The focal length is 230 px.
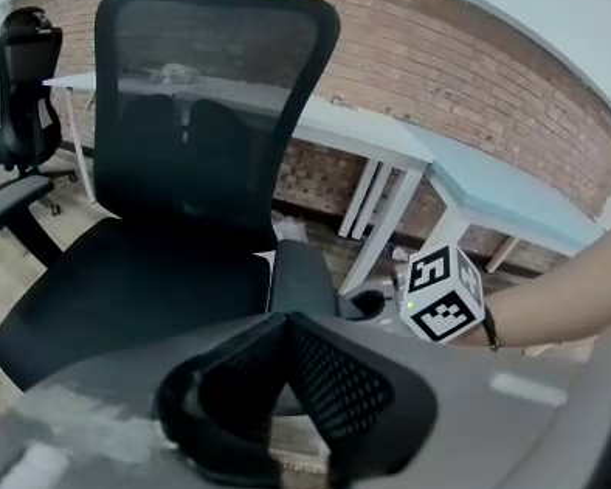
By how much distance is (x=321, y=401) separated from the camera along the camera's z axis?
0.09 meters

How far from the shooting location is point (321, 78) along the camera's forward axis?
94.3cm

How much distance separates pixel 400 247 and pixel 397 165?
3.219 ft

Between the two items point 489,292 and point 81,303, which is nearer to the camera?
point 81,303

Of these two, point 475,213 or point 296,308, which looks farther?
point 475,213

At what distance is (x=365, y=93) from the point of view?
0.97 m

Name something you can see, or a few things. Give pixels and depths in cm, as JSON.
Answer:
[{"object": "chair", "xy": [197, 149], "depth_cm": 39.2}]

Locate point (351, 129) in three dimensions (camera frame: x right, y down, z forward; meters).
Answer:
(0.135, -0.316, 0.599)

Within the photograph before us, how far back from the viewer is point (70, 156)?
127.6 centimetres

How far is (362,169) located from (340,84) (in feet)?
1.55

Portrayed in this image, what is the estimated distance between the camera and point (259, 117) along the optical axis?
0.37m

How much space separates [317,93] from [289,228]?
0.69 meters

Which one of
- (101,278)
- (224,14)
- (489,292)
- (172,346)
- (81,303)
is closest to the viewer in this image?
(172,346)

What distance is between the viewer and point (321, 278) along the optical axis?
0.33 meters

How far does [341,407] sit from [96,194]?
2.159 ft

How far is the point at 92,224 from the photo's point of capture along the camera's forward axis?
971 mm

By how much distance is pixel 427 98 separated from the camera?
94.8 cm

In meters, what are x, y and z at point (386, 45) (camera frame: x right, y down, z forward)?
(0.403, -0.882, 0.811)
